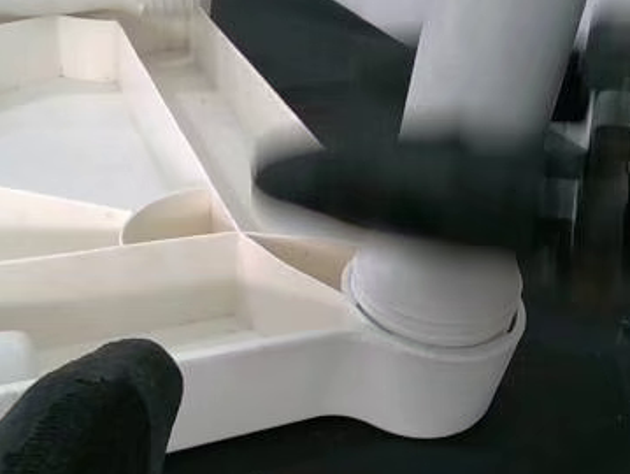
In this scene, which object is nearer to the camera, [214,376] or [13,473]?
[13,473]

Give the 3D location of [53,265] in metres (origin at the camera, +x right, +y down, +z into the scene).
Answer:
(-0.082, 0.010, 0.233)

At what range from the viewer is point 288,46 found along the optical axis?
0.508 metres

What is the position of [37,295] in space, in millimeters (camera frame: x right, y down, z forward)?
(-87, 19, 231)

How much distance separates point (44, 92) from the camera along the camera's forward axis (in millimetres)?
392

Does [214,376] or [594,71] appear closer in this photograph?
[594,71]

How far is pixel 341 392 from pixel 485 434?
51 millimetres

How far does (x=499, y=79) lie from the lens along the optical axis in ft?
0.544

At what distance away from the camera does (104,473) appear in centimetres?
7.5

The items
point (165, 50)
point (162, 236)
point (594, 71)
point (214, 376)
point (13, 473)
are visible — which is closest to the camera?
point (13, 473)

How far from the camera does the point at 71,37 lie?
410 millimetres

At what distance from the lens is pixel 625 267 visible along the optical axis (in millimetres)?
159

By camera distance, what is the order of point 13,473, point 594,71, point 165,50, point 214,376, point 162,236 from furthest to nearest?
point 165,50
point 162,236
point 214,376
point 594,71
point 13,473

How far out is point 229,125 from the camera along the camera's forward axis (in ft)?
1.279

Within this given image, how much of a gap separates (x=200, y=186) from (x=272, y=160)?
0.105m

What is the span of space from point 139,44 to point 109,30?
0.026 m

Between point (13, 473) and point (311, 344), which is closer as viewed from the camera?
point (13, 473)

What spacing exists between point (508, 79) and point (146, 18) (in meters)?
0.315

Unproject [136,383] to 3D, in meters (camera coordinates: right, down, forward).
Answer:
(-0.021, 0.018, 0.087)

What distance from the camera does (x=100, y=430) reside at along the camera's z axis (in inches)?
3.00

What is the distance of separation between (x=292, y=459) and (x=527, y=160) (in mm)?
119

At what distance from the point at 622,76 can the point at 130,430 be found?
5.09 inches

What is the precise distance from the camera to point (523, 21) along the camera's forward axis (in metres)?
0.161
